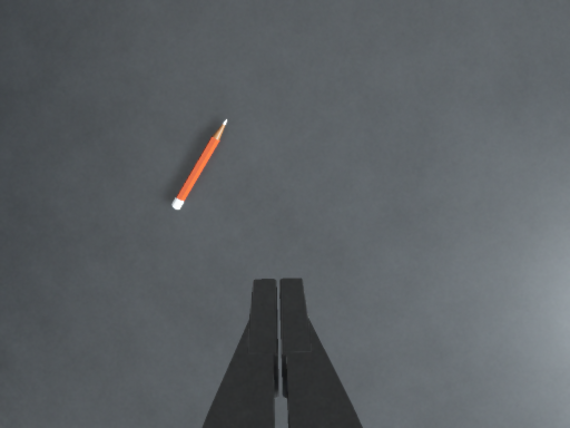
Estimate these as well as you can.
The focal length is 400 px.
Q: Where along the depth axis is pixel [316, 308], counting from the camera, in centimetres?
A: Approx. 41.1 cm
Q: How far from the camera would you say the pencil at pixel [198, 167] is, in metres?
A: Approx. 0.402 m
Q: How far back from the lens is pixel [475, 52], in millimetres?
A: Approx. 349 mm
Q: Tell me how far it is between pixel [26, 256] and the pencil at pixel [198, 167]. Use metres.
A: Approx. 0.242 m
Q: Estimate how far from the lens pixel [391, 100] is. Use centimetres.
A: Approx. 36.8 cm
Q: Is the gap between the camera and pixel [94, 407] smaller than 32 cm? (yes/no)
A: No
